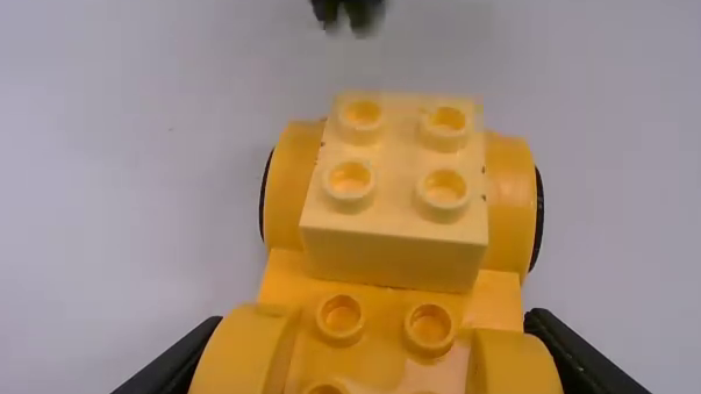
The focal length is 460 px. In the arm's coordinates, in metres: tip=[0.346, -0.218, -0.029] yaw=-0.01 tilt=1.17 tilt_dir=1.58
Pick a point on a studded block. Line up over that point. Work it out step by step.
Studded block: pixel (393, 256)
Spot straight below the gripper: (375, 338)
Gap right in the image ≈ 0.005 m
Gap up in the image ≈ 0.006 m
Image right, in the arm's axes = (cos(yaw), sin(yaw)) = (cos(-0.01), sin(-0.01)) = (1.000, -0.010)
Image up, in the arm's axes = (-sin(yaw), cos(yaw)) = (0.010, 1.000)
Move = gap right × image right + gap up × image up = 0.005 × (1.000, -0.010) + 0.006 × (0.010, 1.000) = (0.005, 0.006) m
New position = tip + move = (0.346, -0.218) + (0.005, 0.006) = (0.351, -0.212) m
Length of the move = √(0.005² + 0.006²) = 0.008 m
Lined up to begin with (within 0.02 m)? 0.008 < 0.02, so yes
